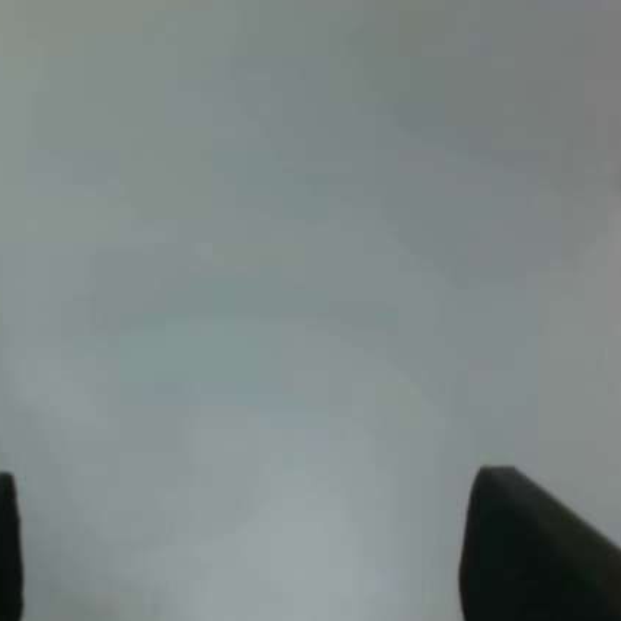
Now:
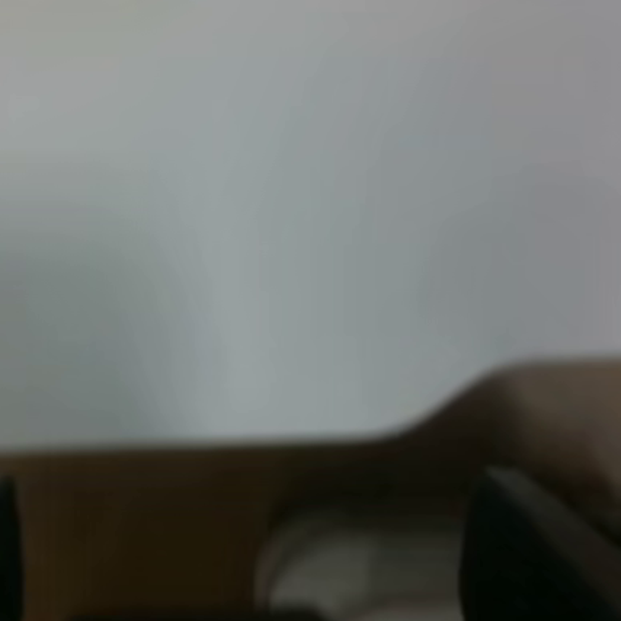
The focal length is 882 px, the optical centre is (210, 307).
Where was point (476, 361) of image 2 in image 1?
out of view
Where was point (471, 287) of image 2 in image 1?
out of view
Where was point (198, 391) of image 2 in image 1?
out of view
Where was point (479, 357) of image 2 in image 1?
out of view
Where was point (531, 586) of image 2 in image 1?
on the gripper
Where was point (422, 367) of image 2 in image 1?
out of view
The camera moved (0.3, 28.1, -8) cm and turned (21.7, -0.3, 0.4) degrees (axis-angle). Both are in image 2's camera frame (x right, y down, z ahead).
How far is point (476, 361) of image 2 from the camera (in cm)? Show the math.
Same point in image 1: out of view, so can't triangulate
Depth ≈ 29.4 cm
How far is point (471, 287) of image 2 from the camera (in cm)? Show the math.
Same point in image 1: out of view, so can't triangulate
Depth ≈ 28.9 cm
